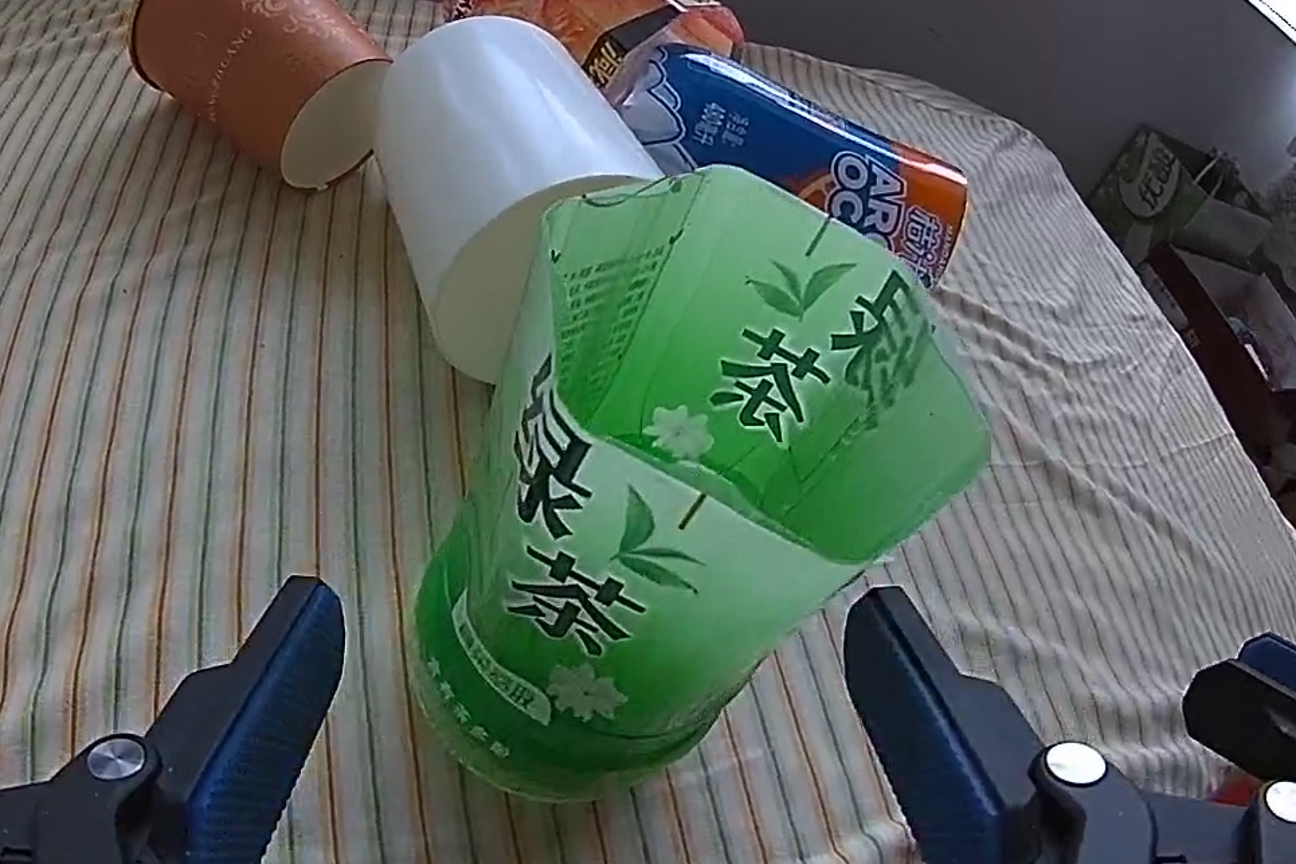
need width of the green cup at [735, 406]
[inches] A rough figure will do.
2
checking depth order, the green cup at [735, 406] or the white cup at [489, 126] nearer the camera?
green cup
